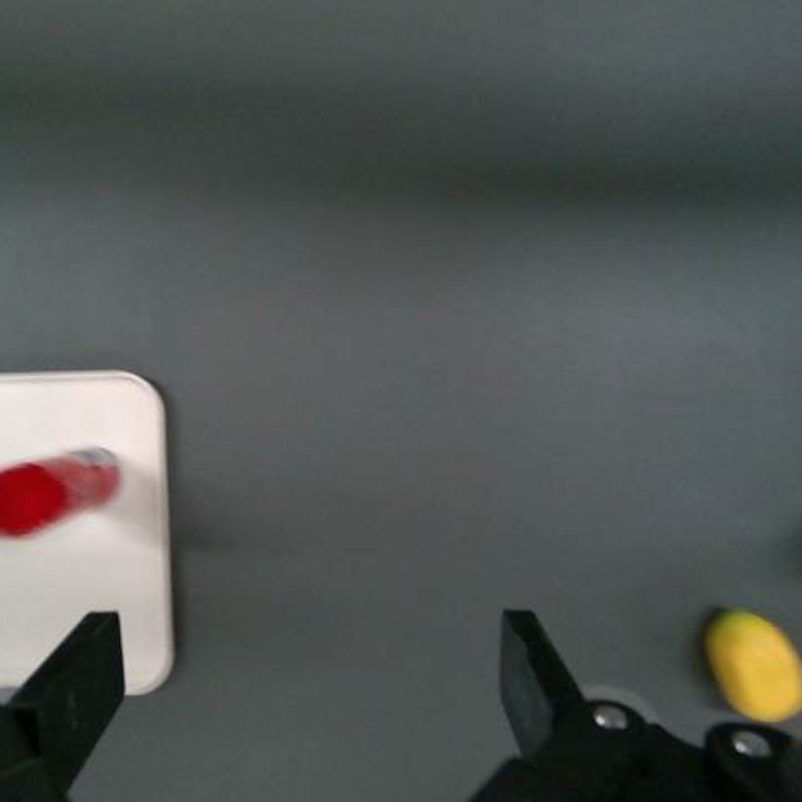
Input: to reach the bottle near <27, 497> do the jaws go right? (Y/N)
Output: N
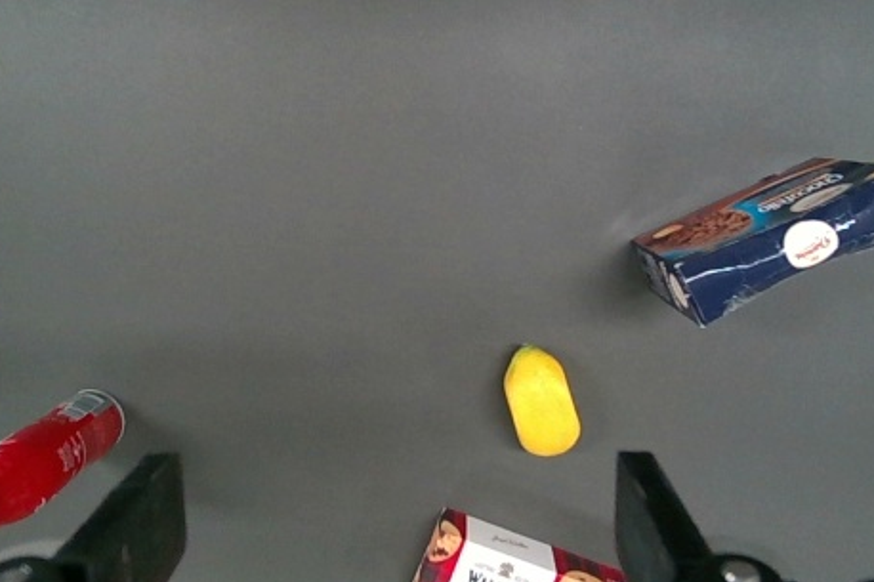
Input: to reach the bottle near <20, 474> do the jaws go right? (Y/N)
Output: N
